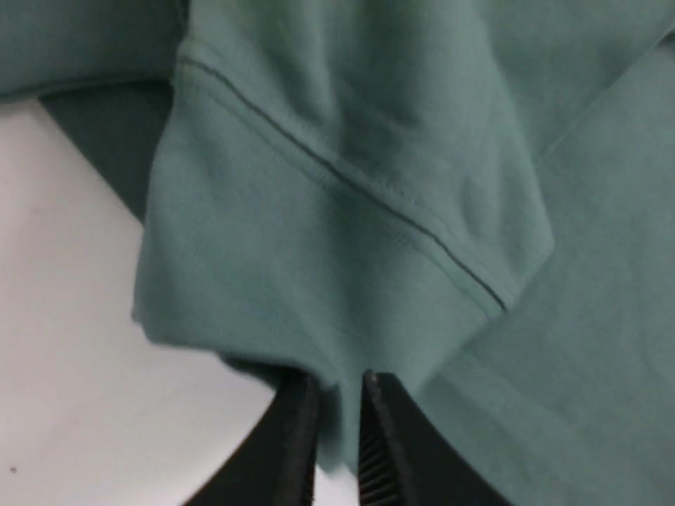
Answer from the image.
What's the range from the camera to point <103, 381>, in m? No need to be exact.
Around 0.17 metres.
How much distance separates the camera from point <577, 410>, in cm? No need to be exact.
Around 20 centimetres.
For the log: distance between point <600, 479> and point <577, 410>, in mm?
Around 27 millimetres.
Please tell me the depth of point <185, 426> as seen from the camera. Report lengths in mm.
Around 181 millimetres.
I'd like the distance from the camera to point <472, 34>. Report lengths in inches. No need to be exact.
Around 6 inches.
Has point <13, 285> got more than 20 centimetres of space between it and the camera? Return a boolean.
False
